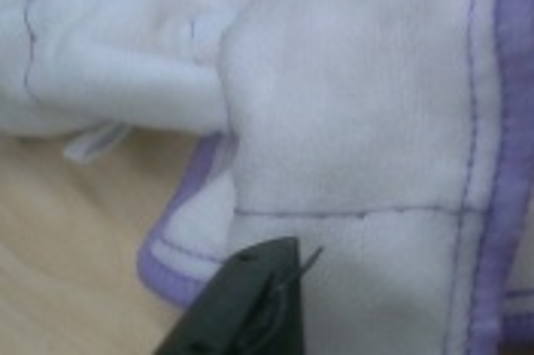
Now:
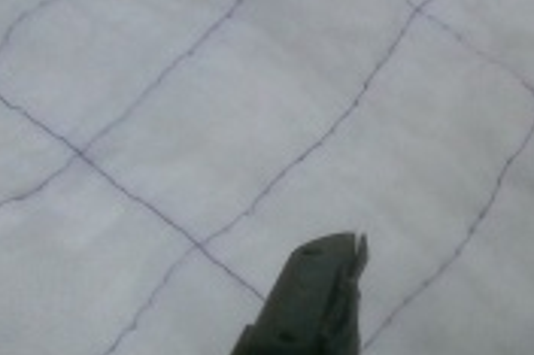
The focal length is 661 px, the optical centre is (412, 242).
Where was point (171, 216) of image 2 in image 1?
out of view
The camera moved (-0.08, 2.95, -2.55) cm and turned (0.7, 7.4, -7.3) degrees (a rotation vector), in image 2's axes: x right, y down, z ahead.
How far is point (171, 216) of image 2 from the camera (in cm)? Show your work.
In image 1: out of view, so can't triangulate
Estimated depth: about 16.1 cm
